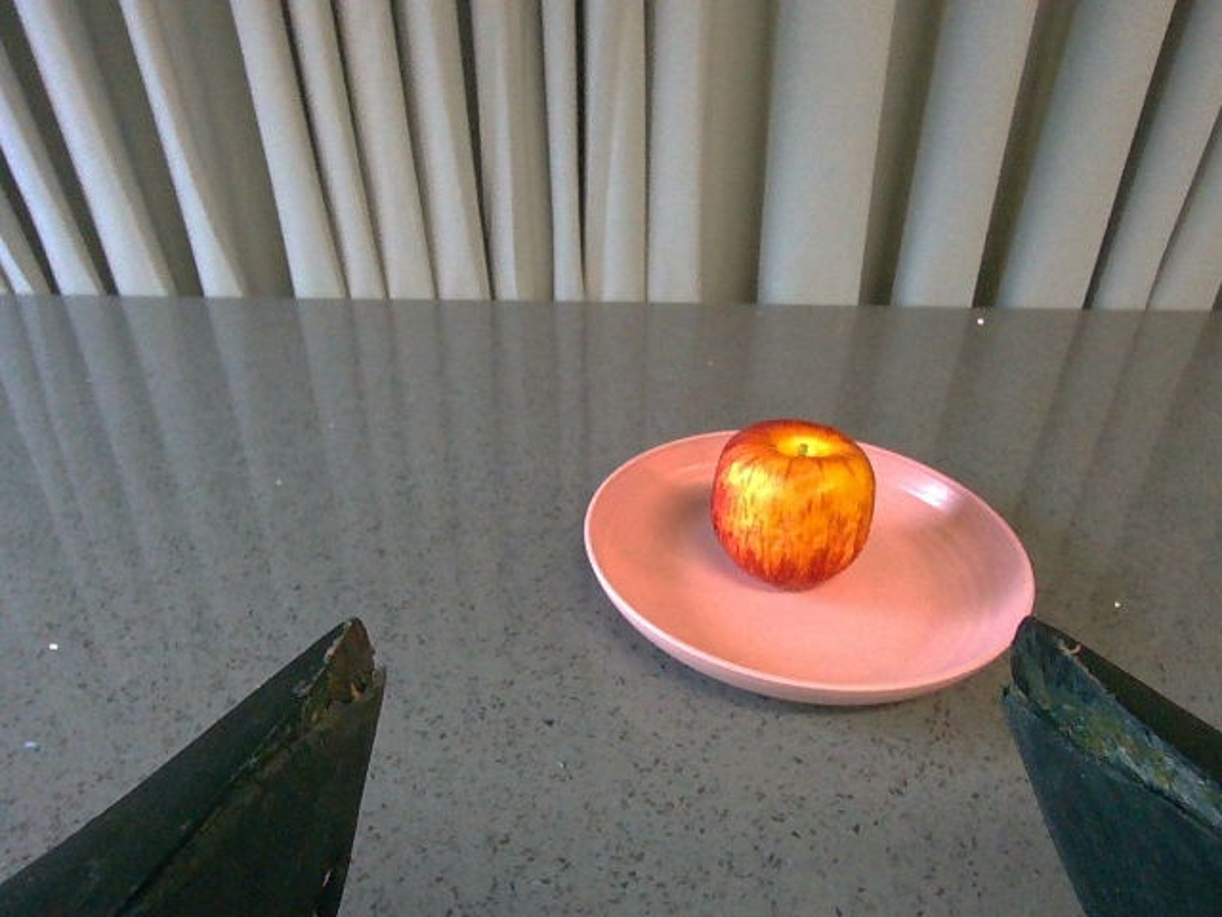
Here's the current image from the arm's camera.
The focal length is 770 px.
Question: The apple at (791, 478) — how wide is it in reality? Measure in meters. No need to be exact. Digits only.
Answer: 0.07

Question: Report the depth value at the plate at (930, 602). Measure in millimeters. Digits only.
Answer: 332

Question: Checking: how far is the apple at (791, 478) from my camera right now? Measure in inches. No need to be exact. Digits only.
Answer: 12

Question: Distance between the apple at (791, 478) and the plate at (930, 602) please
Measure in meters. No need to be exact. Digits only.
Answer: 0.09

